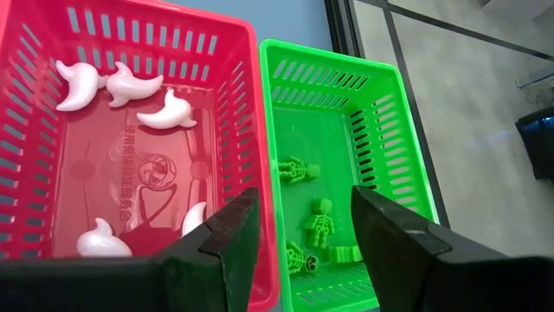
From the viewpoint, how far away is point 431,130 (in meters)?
1.474

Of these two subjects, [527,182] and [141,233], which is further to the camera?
[527,182]

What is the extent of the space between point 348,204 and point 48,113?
0.644 ft

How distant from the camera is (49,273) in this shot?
3.5 cm

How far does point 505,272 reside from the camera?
0.041m

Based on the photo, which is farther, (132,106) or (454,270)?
(132,106)

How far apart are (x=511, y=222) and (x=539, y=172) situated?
0.487 m

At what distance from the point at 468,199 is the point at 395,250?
5.424 feet

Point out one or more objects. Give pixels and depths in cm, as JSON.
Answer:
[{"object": "green basket", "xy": [363, 130], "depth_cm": 22.6}, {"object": "red basket", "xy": [130, 156], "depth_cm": 16.5}]

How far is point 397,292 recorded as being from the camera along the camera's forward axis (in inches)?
2.85

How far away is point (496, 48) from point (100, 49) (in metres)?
2.693

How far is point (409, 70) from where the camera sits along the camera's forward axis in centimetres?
156.0

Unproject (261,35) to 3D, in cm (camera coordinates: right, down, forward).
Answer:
(-1.1, -10.3, 23.8)

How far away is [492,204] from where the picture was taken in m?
1.470

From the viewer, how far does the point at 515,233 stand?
1462mm

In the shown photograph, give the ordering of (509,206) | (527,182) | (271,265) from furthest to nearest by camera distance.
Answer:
(527,182) > (509,206) > (271,265)

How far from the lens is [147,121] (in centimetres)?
16.9

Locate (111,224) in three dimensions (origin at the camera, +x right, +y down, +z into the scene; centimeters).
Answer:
(-8.9, 3.7, 15.1)
